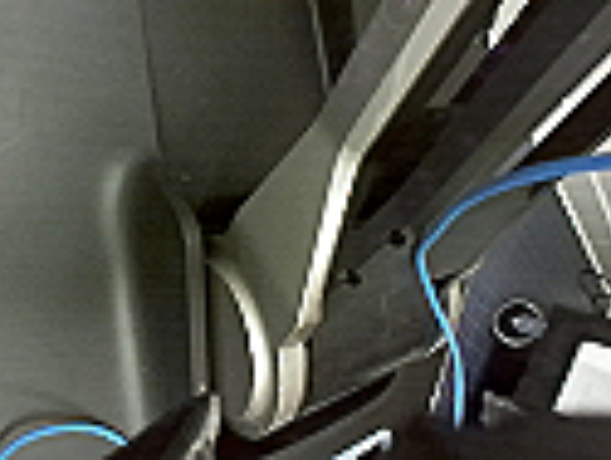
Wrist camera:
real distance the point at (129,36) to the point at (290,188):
149mm
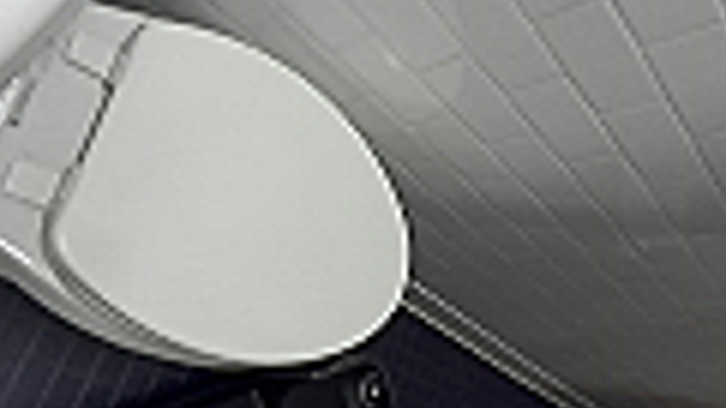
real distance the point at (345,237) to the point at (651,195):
430mm
